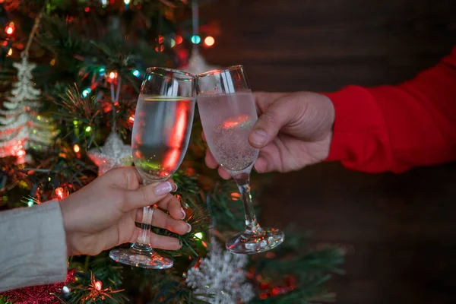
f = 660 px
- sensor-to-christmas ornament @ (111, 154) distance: 78.8 cm
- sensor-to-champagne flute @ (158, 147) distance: 71.4 cm
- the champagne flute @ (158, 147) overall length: 21.7 cm
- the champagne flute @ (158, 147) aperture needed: 5.9 cm
